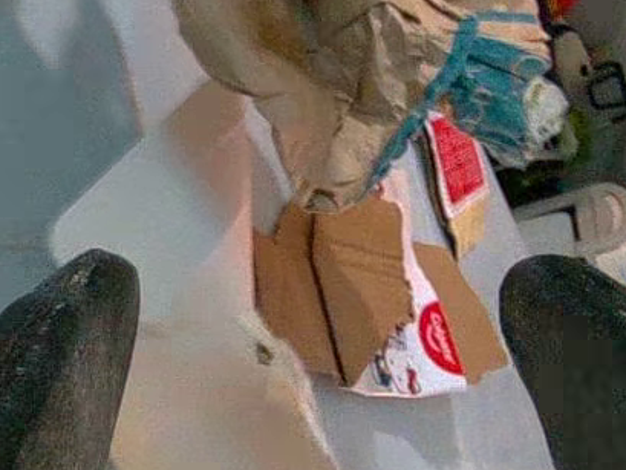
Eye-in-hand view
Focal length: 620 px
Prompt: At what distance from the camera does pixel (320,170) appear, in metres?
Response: approximately 0.121m

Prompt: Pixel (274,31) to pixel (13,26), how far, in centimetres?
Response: approximately 6.5cm

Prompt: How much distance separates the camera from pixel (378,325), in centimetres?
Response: approximately 24.2cm

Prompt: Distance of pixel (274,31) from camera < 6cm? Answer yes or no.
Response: no

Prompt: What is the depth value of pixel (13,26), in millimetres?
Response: approximately 136mm

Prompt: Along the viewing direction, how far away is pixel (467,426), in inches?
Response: approximately 13.6in

